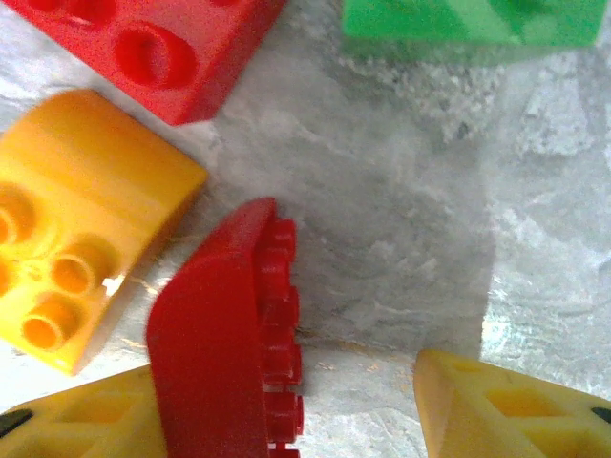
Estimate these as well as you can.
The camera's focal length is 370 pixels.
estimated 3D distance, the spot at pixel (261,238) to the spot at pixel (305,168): 2.5 centimetres
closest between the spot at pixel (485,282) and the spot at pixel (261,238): The spot at pixel (261,238)
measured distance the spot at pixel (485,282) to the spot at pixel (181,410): 7.0 centimetres
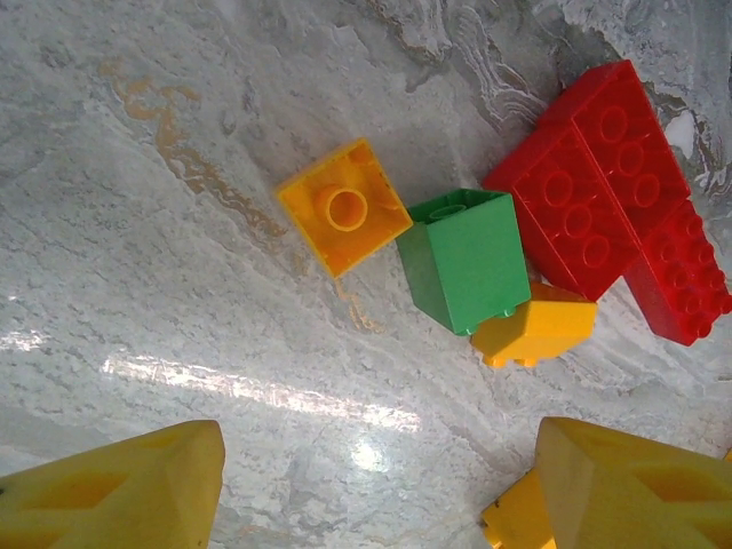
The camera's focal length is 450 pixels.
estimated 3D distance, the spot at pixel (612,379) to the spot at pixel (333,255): 16.7 centimetres
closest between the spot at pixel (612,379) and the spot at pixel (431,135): The spot at pixel (431,135)
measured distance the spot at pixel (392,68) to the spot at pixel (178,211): 8.6 centimetres
